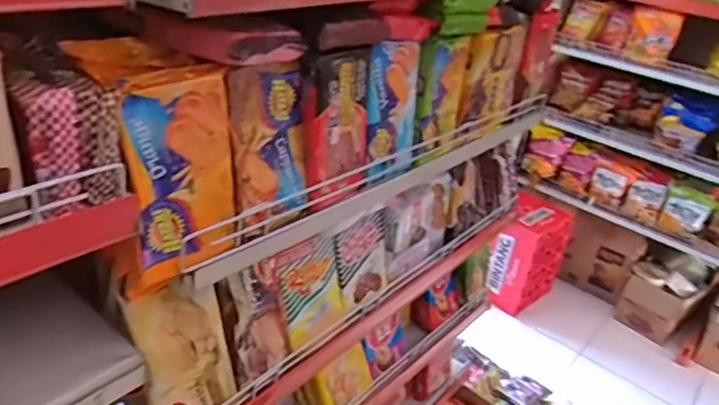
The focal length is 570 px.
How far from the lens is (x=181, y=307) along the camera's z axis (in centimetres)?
63.3

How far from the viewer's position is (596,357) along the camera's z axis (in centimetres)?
212.1

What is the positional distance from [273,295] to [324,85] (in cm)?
27.8

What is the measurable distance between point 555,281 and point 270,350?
1834 mm

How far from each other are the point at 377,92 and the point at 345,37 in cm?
14.1

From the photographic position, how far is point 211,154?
1.837 feet

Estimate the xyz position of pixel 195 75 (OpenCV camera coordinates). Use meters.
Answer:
(-0.150, -0.116, 0.520)

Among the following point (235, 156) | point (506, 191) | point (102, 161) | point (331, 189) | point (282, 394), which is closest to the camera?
point (102, 161)

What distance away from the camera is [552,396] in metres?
1.705

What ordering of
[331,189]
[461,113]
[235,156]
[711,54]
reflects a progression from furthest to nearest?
[711,54], [461,113], [331,189], [235,156]

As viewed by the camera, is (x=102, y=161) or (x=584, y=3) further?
(x=584, y=3)

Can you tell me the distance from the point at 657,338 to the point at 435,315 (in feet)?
4.600

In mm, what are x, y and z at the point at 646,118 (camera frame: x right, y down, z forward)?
(1086, -319, 2191)

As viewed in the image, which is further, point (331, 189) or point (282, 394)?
point (282, 394)

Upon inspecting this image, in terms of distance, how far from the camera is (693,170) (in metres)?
2.032

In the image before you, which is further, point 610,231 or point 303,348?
point 610,231

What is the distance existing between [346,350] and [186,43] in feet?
2.242

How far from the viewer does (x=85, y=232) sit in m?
0.497

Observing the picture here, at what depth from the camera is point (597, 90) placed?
2.259 m

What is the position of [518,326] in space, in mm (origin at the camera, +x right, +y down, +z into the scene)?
(644, 504, 2354)

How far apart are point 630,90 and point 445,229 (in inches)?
57.56

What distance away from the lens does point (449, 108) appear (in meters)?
0.868

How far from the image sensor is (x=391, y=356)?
1154mm
